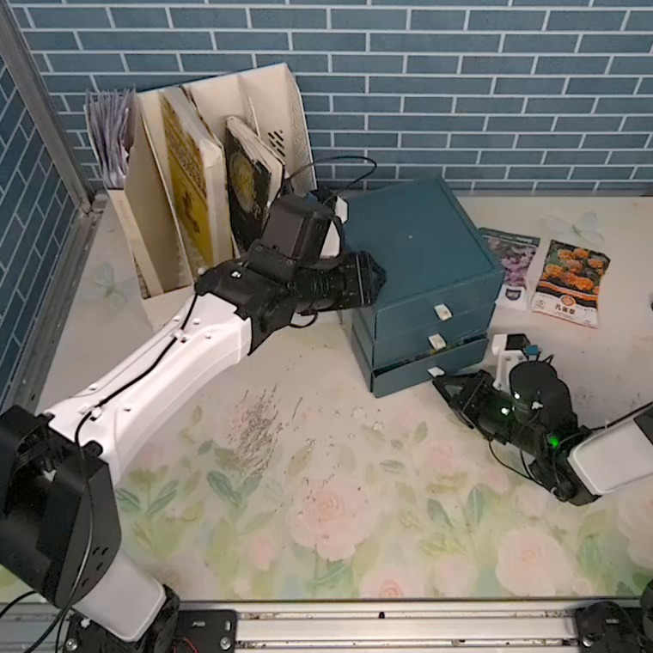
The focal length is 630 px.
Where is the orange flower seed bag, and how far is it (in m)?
(570, 285), 1.097 m
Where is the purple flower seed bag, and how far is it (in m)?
(517, 251), 1.137 m
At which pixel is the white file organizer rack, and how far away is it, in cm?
(208, 156), 92.1 cm
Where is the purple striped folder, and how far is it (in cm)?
(112, 112), 92.7 cm
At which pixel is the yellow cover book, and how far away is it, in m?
(199, 173), 0.930 m
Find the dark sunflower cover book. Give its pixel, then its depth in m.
(253, 166), 1.006 m
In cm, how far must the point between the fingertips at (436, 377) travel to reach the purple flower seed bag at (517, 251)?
32.1
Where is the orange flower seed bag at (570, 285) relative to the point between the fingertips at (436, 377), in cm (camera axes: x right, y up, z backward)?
25.0, 12.7, -15.9
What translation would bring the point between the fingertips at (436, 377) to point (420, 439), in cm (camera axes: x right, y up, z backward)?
-2.5, -8.8, 1.3
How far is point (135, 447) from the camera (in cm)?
48.4
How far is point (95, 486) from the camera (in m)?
0.42
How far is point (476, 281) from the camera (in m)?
0.83
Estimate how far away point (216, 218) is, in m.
1.00
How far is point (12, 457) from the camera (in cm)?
43.8
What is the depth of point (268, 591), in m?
0.80
